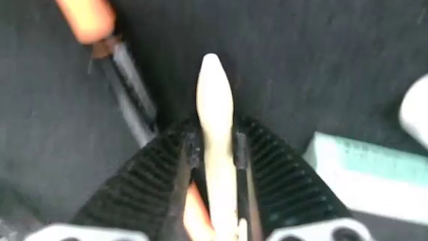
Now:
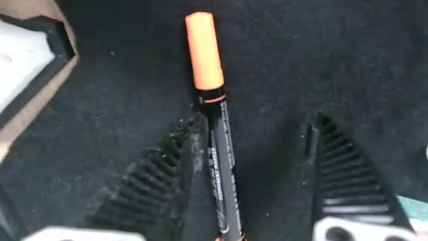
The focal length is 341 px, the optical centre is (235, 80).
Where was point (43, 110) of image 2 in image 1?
out of view
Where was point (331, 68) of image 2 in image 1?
[267, 0]
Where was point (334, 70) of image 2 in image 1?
[270, 3]
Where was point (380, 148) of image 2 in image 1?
[342, 99]
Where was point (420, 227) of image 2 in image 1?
[389, 188]
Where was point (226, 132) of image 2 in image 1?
[141, 85]
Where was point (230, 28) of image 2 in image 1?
out of view
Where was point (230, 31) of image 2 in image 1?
out of view
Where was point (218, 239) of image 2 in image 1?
hidden
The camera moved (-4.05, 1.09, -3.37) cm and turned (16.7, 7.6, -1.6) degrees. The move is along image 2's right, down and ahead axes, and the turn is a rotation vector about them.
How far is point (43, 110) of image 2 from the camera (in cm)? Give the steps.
Same point in image 1: out of view, so can't triangulate
Estimated depth ≈ 13.9 cm
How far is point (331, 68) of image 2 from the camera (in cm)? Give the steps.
Same point in image 1: (267, 0)
Lens distortion: small
Without the rotation = (267, 0) rotated by (-16.7, -7.6, 1.6) degrees = (222, 101)
Parallax in x = 222 − 331 = -109 px
Pixels from centre = 222 − 235 = -13 px
Depth = (focal length × move right − pixels from centre × move ahead) ÷ parallax = (341 × (-4.05) − (-13) × (-3.37)) ÷ (-109) = (-1381.05 − 43.81) ÷ (-109) = -1424.86 ÷ (-109) = 13.1 cm
